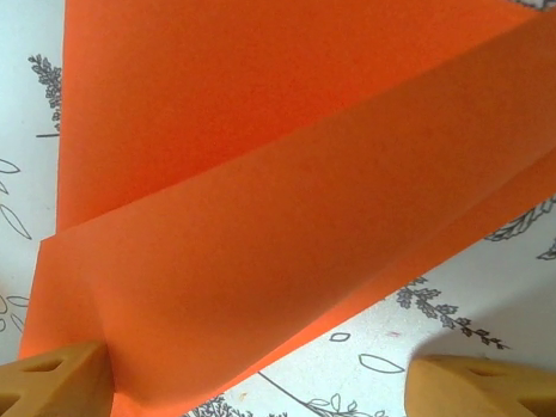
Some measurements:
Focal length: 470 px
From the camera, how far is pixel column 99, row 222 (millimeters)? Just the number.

90

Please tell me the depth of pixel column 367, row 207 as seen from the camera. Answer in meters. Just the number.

0.072

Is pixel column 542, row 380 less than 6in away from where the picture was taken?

Yes.

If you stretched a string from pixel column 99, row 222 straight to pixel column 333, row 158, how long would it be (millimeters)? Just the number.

48

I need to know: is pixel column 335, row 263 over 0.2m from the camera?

No.

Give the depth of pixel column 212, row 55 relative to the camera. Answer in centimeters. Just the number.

7.3

